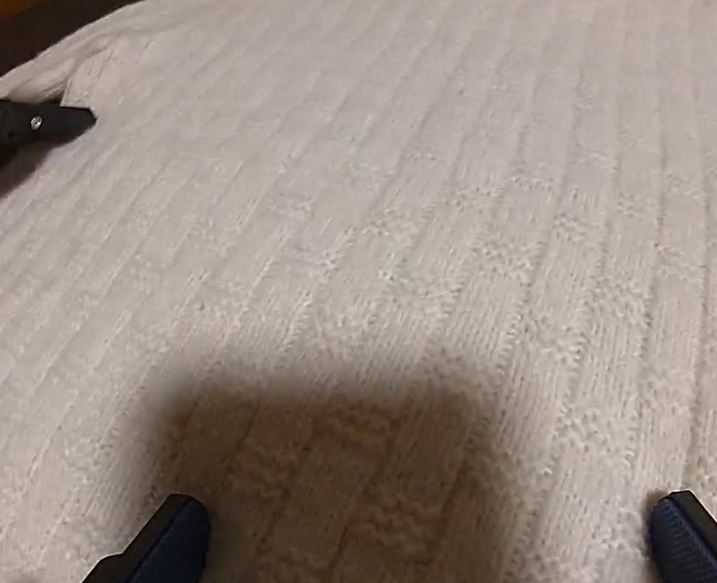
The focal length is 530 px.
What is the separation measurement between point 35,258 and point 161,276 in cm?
7.2

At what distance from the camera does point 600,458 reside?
112 millimetres

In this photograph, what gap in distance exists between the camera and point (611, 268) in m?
0.146

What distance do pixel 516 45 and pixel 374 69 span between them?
0.072 m

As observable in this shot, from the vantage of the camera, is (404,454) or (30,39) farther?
(30,39)

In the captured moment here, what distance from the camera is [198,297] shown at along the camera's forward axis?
162mm

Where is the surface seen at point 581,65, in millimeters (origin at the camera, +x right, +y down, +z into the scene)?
(102, -111, 219)

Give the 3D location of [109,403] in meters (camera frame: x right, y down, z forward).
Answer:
(-0.075, 0.031, 0.142)

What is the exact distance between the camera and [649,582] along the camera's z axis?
0.090m

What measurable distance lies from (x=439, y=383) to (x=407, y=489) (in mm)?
29

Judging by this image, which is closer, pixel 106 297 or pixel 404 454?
pixel 404 454

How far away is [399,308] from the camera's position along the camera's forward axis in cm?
14.8

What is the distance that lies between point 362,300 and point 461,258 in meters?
0.032

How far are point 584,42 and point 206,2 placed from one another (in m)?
0.244

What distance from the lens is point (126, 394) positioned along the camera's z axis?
143 mm

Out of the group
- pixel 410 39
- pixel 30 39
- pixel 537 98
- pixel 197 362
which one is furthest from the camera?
pixel 30 39

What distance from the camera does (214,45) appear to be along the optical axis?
273 millimetres

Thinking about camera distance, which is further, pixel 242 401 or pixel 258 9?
pixel 258 9

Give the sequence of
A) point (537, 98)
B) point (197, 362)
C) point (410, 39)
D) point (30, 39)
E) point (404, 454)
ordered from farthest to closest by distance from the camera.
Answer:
1. point (30, 39)
2. point (410, 39)
3. point (537, 98)
4. point (197, 362)
5. point (404, 454)

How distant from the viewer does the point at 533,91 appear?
206 millimetres

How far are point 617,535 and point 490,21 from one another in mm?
253

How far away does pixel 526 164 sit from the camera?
0.178 metres

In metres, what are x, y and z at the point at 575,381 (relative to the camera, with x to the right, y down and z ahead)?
(0.055, 0.023, 0.126)
